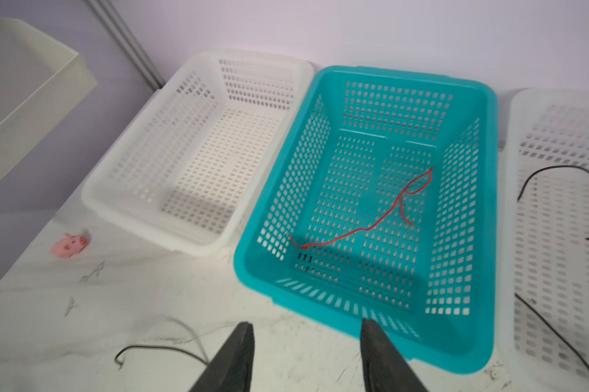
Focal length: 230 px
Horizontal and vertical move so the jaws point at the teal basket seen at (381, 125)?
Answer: right 144 mm and up 11 mm
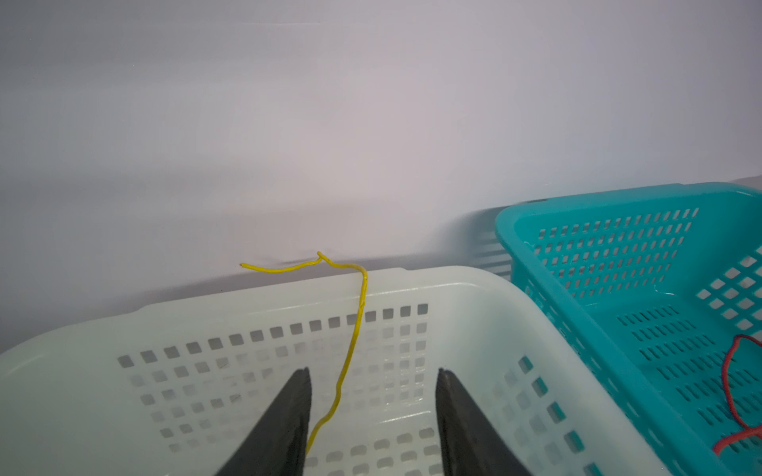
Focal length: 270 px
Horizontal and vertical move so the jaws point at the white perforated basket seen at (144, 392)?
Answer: left 129 mm and down 55 mm
